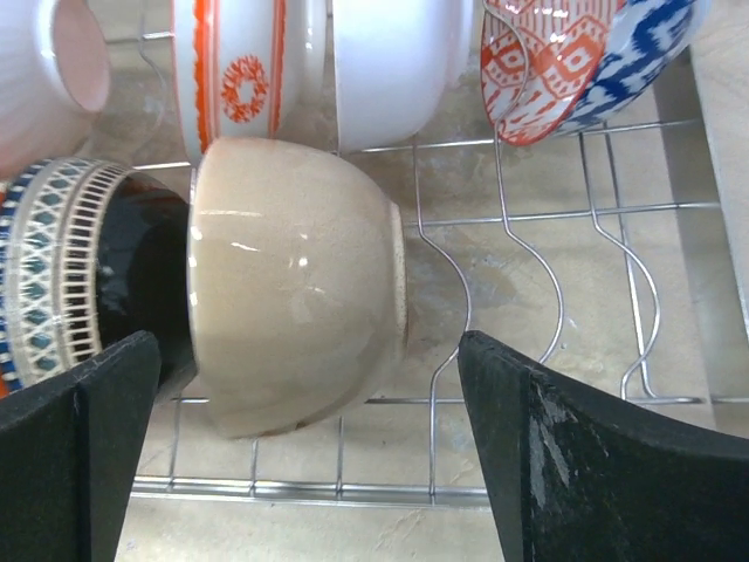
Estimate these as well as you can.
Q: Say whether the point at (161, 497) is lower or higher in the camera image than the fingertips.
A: lower
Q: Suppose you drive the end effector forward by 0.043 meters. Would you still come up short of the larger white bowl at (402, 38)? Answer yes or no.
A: yes
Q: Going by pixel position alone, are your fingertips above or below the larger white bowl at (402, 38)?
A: below
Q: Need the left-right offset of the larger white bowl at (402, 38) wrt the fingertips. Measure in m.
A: 0.034 meters right
